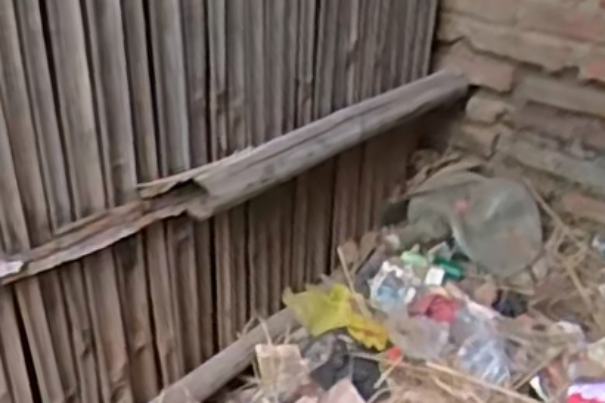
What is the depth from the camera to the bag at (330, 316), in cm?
146.6
